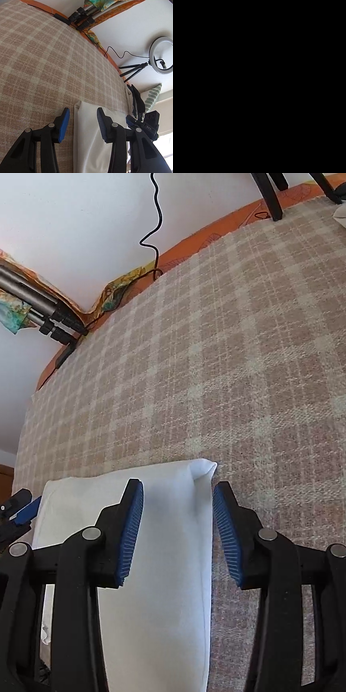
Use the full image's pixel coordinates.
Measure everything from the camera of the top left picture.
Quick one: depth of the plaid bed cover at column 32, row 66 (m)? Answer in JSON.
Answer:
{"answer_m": 0.104}
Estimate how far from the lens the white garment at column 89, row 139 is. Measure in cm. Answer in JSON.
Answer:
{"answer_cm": 11.9}
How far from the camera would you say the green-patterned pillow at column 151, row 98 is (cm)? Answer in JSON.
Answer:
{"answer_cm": 73.3}
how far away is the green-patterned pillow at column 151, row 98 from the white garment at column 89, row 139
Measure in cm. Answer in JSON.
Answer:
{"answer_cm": 99.0}
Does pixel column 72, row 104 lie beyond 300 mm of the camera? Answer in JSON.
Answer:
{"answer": false}
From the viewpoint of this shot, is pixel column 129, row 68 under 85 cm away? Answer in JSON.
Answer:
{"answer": true}
